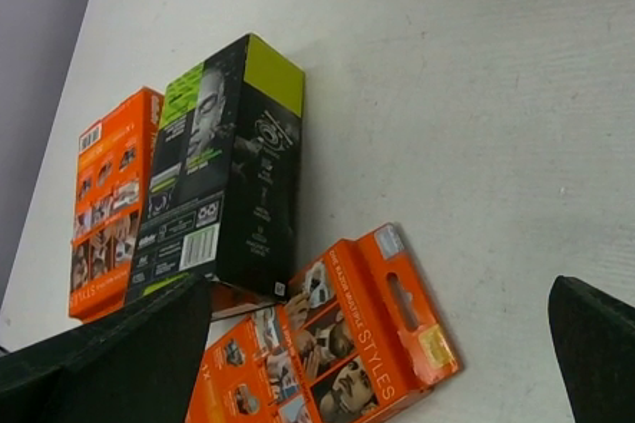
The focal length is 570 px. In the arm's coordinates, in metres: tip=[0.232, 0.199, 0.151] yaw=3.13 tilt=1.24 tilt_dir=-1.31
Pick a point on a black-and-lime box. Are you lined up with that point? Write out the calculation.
Black-and-lime box: at (218, 220)
Where the gripper would land, going straight down: (574, 318)
Offset right in the image ≈ -0.172 m
Offset up in the image ≈ 0.058 m
Image right, in the arm's axes = (cos(yaw), sin(yaw)) = (cos(3.13), sin(3.13)) = (-1.000, 0.012)
Image up, in the arm's axes = (-sin(yaw), cos(yaw)) = (-0.012, -1.000)
Move = offset right · image right + offset up · image up = -0.172 · (-1.000, 0.012) + 0.058 · (-0.012, -1.000) = (0.171, -0.060) m
Goal = tip + move = (0.232, 0.199) + (0.171, -0.060) = (0.403, 0.139) m
Length of the move = √(0.171² + (-0.060)²) = 0.181 m
Lined up (within 0.02 m)? 0.181 ≥ 0.02, so no
